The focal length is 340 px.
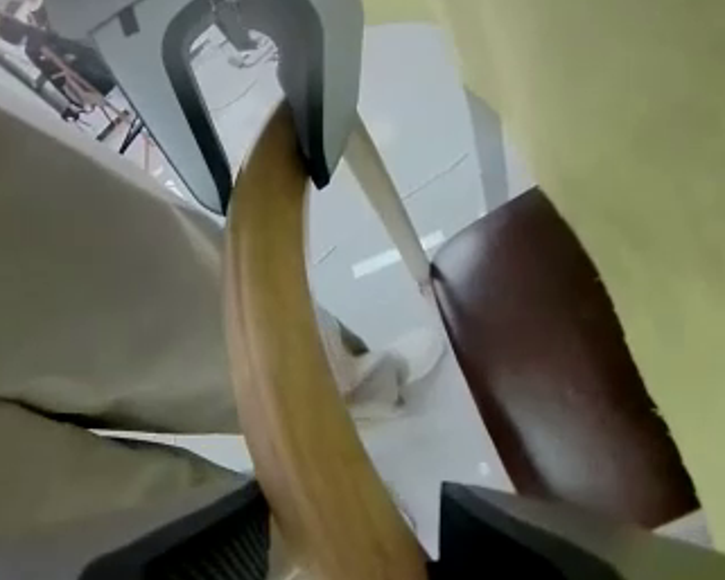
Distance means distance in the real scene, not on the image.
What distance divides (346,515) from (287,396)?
36 millimetres

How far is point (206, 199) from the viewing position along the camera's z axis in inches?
5.54

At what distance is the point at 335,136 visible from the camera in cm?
14.5

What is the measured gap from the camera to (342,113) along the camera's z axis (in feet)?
0.46

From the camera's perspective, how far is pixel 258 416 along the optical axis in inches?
3.52

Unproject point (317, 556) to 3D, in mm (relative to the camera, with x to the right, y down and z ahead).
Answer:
(-11, 69, 73)

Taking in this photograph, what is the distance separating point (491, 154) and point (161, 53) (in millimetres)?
528

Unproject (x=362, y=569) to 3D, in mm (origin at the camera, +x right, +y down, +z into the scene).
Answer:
(1, 71, 71)

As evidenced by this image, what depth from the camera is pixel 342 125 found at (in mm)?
143

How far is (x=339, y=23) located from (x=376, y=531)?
171 millimetres

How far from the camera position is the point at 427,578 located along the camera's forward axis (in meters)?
0.07

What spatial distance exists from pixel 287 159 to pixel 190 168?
0.04 m

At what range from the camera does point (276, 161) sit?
0.453 feet

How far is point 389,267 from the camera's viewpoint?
1.10 metres

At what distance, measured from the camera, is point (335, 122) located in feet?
0.46

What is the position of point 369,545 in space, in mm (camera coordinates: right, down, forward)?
(2, 66, 74)
